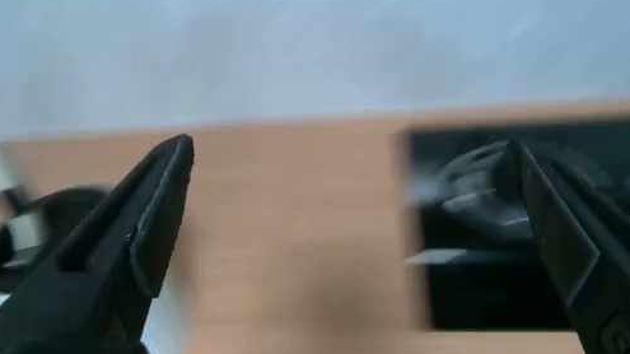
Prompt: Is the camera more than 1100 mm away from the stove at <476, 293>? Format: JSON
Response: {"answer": false}

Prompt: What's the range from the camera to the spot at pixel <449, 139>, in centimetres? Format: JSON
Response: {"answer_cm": 80.4}

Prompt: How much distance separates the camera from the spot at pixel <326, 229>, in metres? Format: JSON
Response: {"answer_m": 0.669}

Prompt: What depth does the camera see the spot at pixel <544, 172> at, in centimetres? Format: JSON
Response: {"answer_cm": 10.3}

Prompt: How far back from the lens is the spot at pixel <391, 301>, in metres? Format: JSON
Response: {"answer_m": 0.559}

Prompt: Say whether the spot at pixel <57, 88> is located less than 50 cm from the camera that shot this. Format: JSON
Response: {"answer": false}

